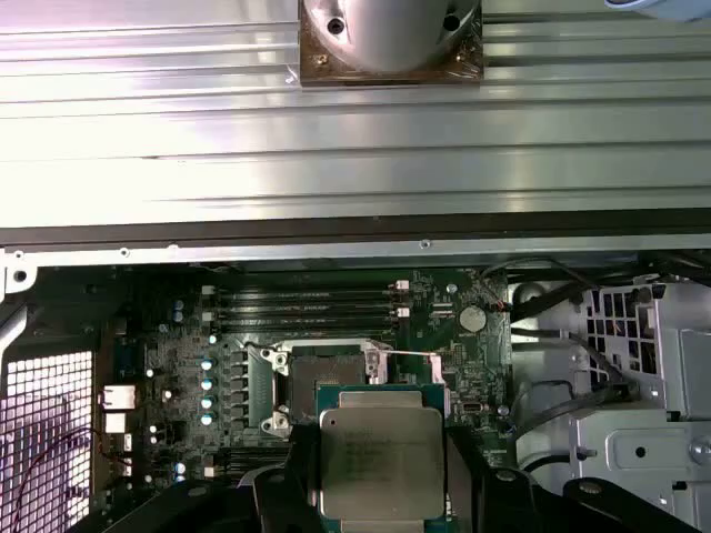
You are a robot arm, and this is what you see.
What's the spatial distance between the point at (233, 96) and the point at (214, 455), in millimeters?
~302 mm
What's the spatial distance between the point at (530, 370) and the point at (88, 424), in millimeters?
~332 mm
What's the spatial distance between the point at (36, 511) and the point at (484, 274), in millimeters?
~336 mm
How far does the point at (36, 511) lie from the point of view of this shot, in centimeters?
About 26.2 cm from the camera.
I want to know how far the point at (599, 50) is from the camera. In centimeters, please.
The depth is 38.5 cm.
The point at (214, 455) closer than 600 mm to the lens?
yes
